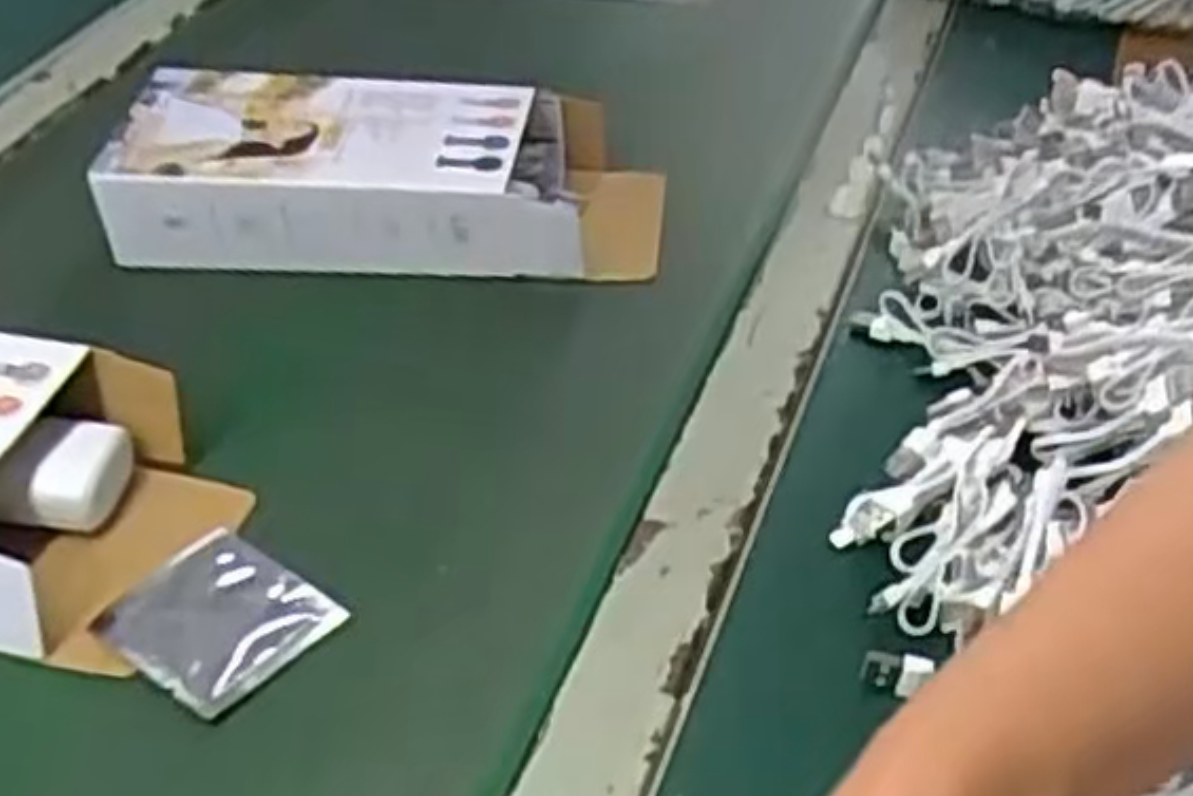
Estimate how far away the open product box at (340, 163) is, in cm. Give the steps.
Edge pixels: (89, 166), (663, 191)
Actual size ≈ 27.7 cm
Size in the image = √((663 - 89)² + (191 - 166)²) = 575 px
Focal length ≈ 1430 px
Distance = focal length × actual size / size in the image = 1430 × 27.7 / 575 = 68.9 cm
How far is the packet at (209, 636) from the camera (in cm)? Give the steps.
Edge pixels: (97, 628), (350, 613)
Actual size ≈ 9.0 cm
Size in the image = √((350 - 97)² + (628 - 613)²) = 253 px
Distance = focal length × actual size / size in the image = 1430 × 9.0 / 253 = 50.9 cm
